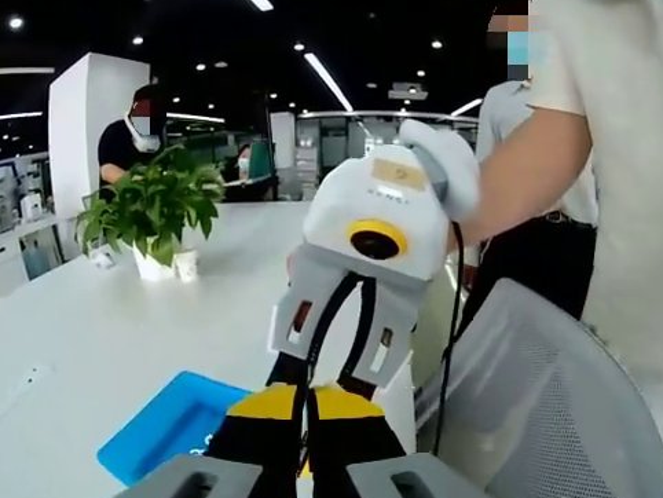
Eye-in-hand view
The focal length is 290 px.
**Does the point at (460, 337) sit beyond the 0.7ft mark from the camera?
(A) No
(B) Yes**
B

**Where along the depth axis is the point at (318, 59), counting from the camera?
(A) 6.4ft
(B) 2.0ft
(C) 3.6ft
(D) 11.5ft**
D

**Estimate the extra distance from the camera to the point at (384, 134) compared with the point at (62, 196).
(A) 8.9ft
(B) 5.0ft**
A

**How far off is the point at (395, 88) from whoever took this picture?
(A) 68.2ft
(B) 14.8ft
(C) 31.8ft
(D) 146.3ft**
B

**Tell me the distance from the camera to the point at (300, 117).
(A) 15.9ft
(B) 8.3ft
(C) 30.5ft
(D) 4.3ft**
A

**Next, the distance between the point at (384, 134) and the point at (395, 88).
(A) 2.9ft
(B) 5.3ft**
A

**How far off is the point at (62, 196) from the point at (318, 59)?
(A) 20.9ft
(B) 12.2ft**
B

